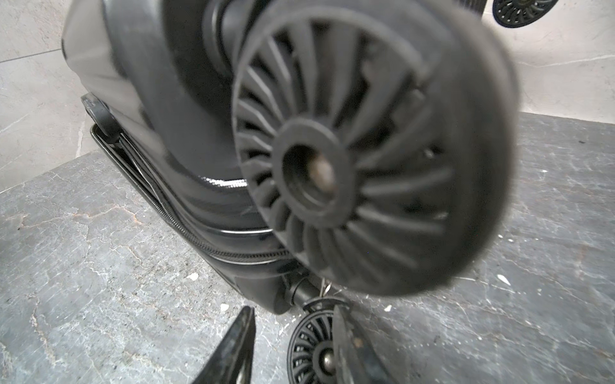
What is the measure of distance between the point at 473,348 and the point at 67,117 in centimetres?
81.2

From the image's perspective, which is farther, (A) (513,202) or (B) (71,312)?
(A) (513,202)

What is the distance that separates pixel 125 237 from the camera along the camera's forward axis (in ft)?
0.918

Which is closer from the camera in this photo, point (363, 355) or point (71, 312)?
point (363, 355)

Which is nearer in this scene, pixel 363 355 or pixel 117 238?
pixel 363 355

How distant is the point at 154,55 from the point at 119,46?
0.014 m

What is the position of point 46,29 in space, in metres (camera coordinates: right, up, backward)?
(-0.519, 0.314, -0.443)

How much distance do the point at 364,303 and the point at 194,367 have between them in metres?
0.144

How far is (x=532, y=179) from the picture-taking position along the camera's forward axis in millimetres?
258

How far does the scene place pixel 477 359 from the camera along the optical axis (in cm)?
15.0

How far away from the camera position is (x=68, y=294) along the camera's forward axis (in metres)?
0.231

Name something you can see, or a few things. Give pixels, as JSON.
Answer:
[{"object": "large wheel", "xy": [365, 150]}, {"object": "zippers", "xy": [206, 245]}]

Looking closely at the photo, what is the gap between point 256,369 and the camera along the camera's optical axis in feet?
0.529

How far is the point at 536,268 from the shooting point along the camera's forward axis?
0.613 ft

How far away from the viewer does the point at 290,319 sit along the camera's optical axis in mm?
182

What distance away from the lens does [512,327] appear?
160 mm

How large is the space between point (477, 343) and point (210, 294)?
8.73 inches

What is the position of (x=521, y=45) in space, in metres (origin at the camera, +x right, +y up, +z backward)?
(0.361, 0.220, -0.348)
